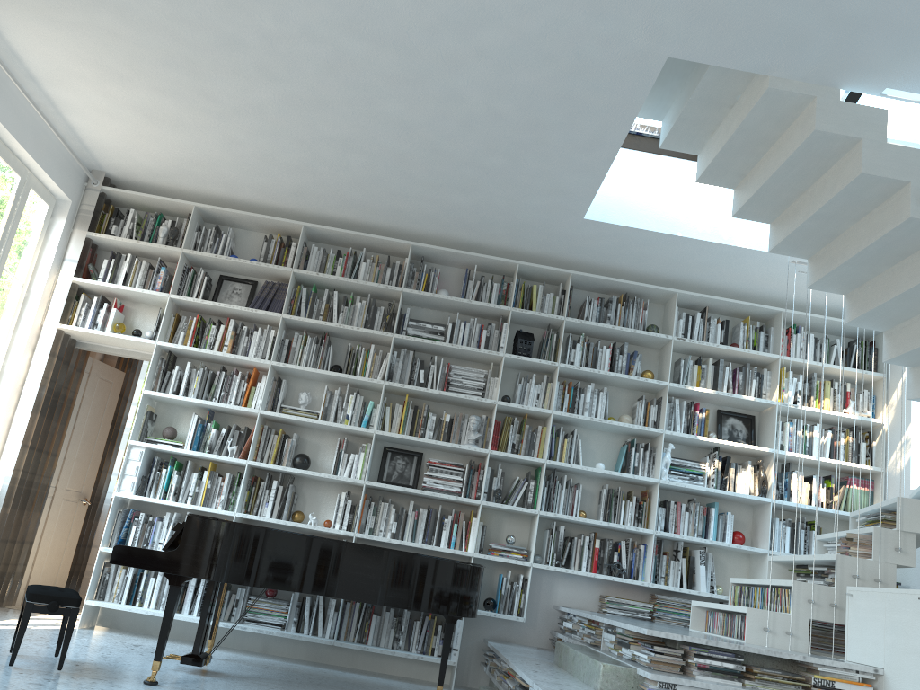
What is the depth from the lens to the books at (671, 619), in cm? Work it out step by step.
Opposite edges: (651, 619), (690, 621)
True span across the line of sight ~ 27.7 cm
Span in pixels = sqrt((690 - 651)**2 + (621 - 619)**2) = 39 px
Focal length ~ 800 px
Distance from the camera = focal length * true span / span in pixels = 800 * 27.7 / 39 = 568.2 cm
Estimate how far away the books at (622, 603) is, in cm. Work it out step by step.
Opposite edges: (599, 605), (650, 605)
True span across the line of sight ~ 37.1 cm
Span in pixels = 650 - 599 = 51 px
Distance from the camera = focal length * true span / span in pixels = 800 * 37.1 / 51 = 582.0 cm
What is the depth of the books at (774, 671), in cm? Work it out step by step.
Opposite edges: (745, 668), (804, 678)
True span across the line of sight ~ 27.7 cm
Span in pixels = sqrt((804 - 745)**2 + (678 - 668)**2) = 60 px
Distance from the camera = focal length * true span / span in pixels = 800 * 27.7 / 60 = 369.3 cm
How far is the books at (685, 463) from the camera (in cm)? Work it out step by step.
Opposite edges: (671, 461), (703, 465)
True span across the line of sight ~ 24.8 cm
Span in pixels = sqrt((703 - 671)**2 + (465 - 461)**2) = 32 px
Distance from the camera = focal length * true span / span in pixels = 800 * 24.8 / 32 = 620.0 cm
